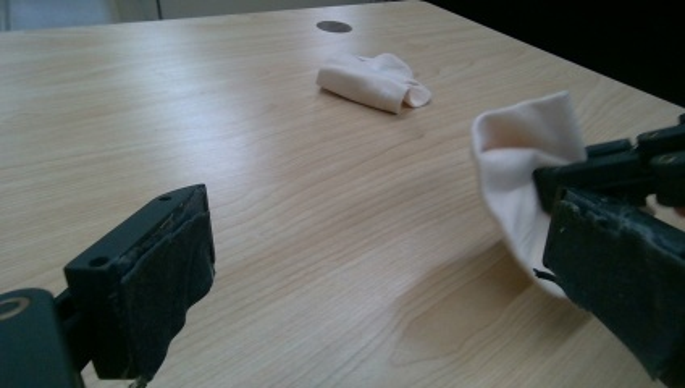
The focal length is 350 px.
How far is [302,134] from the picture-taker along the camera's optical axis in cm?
27.8

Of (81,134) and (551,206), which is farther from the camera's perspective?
(81,134)

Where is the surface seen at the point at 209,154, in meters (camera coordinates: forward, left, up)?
(0.247, 0.094, 0.028)

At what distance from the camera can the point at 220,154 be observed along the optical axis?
24.8 centimetres

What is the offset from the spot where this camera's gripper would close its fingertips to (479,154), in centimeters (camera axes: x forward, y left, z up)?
(4.0, -5.0, 2.5)

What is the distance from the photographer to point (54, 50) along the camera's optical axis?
336 mm

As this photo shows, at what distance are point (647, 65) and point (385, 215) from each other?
0.62 meters

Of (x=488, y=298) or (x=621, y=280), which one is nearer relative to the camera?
(x=621, y=280)

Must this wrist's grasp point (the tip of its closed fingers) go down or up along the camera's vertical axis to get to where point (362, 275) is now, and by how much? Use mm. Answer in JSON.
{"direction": "down", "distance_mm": 36}

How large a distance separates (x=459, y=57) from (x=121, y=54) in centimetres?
38.4

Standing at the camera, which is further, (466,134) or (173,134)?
(466,134)

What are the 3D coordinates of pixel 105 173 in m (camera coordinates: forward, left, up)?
(0.221, 0.150, 0.013)

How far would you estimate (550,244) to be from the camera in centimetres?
9.1

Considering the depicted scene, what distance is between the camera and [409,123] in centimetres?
30.9

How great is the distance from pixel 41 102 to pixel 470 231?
333 mm

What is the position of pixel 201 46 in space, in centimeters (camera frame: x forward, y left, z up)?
(38.4, 15.6, 16.3)

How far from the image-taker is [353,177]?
0.25 meters

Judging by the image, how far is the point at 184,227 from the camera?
78mm

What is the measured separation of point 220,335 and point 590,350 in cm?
17.6

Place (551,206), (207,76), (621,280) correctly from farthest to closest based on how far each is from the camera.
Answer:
(207,76) → (551,206) → (621,280)

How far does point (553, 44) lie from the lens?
2.020 ft

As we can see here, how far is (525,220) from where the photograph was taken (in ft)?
0.51

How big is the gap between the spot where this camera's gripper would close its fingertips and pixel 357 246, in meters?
0.09

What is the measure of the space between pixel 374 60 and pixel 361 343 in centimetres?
27.4

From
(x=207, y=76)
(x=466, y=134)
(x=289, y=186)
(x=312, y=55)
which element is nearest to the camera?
(x=289, y=186)

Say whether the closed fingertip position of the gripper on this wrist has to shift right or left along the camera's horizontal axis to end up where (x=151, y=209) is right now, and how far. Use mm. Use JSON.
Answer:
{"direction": "left", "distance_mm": 52}

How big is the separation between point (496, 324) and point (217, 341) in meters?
0.13
